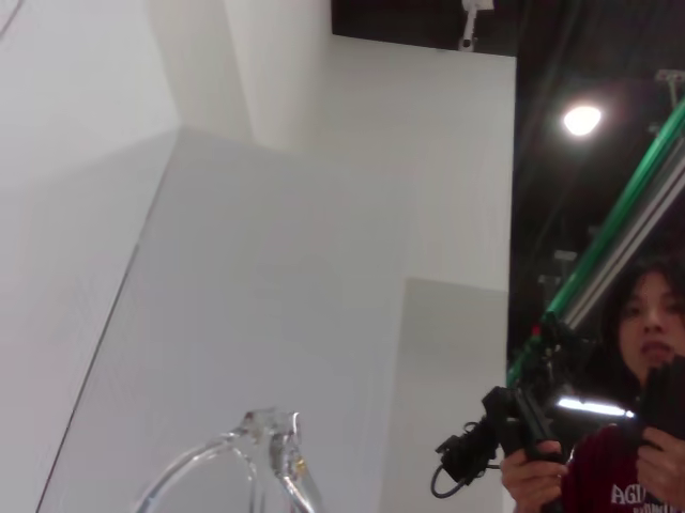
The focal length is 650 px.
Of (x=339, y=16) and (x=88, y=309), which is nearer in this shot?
(x=88, y=309)

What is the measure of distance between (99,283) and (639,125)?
3.852 meters

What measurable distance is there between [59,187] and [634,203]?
3.730m

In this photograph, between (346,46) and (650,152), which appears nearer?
(346,46)

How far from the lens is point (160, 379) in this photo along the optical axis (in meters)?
0.823

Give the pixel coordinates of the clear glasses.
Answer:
(258, 470)

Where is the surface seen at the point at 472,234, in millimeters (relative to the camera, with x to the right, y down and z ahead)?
(461, -84, 2202)

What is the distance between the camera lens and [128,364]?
824 mm

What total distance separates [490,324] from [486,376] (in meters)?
0.175

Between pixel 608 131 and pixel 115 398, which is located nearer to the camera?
pixel 115 398

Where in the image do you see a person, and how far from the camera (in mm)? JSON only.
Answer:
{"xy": [602, 467], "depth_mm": 999}

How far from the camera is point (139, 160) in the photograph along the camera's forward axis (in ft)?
2.941

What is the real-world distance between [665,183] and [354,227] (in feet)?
10.014

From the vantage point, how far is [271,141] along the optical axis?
5.648 ft

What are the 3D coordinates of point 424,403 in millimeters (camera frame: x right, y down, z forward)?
(259, 422, 1909)

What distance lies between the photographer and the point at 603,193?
179.40 inches

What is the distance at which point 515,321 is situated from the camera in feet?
19.057

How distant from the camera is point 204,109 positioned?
1171 millimetres

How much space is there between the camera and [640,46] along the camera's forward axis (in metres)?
3.479
